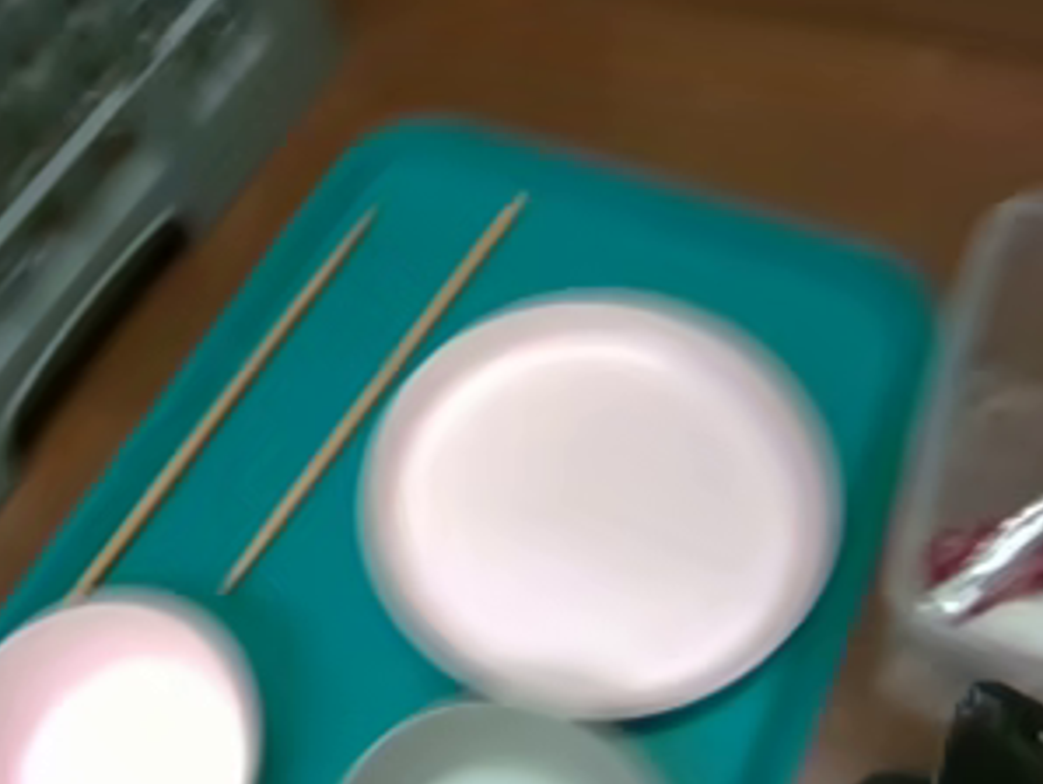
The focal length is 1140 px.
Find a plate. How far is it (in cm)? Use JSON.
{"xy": [596, 484], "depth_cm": 47.8}
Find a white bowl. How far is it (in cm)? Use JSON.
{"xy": [92, 764], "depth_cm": 42.2}
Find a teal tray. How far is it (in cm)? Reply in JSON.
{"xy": [614, 229], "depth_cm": 56.4}
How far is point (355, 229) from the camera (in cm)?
58.5
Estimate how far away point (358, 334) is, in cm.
54.8
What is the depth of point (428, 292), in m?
0.56
